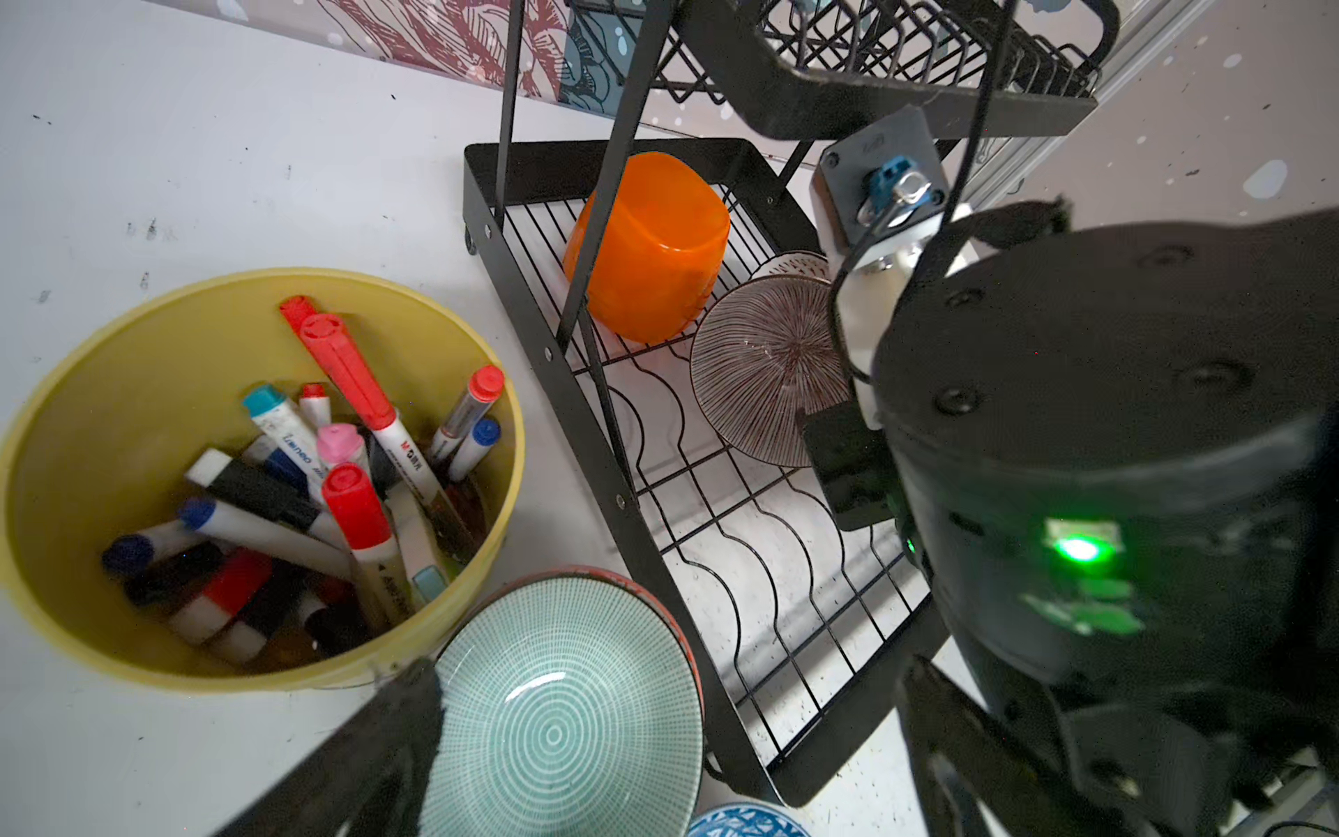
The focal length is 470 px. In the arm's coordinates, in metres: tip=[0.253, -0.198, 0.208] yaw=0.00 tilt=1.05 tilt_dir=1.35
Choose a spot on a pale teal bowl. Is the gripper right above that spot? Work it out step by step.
Pale teal bowl: pixel (565, 724)
Where the gripper would land: (538, 699)
Error right in the picture ~ 0.014 m
Error up in the picture ~ -0.010 m
Picture right, in the arm's axes = (cos(yaw), sin(yaw)) = (cos(0.00), sin(0.00)) = (1.000, 0.000)
Picture up, in the arm's axes = (-sin(yaw), cos(yaw)) = (0.000, 1.000)
Move = error right * picture right + error up * picture up = 0.014 * (1.000, 0.000) + (-0.010) * (0.000, 1.000) = (0.014, -0.010) m
Target = tip + move = (0.253, -0.198) + (0.014, -0.010) = (0.267, -0.208) m
Distance to move = sqrt(0.014**2 + (-0.010)**2) = 0.017 m
Lined up (within 0.02 m)? 0.017 < 0.02, so yes
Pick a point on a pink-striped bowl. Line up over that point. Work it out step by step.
Pink-striped bowl: pixel (768, 363)
Where the gripper would land: (538, 699)
Error right in the picture ~ 0.119 m
Error up in the picture ~ 0.179 m
Picture right, in the arm's axes = (cos(yaw), sin(yaw)) = (cos(0.00), sin(0.00)) = (1.000, 0.000)
Picture up, in the arm's axes = (-sin(yaw), cos(yaw)) = (0.000, 1.000)
Move = error right * picture right + error up * picture up = 0.119 * (1.000, 0.000) + 0.179 * (0.000, 1.000) = (0.119, 0.179) m
Target = tip + move = (0.253, -0.198) + (0.119, 0.179) = (0.372, -0.019) m
Distance to move = sqrt(0.119**2 + 0.179**2) = 0.215 m
Lined up already (within 0.02 m)? 0.215 >= 0.02, so no
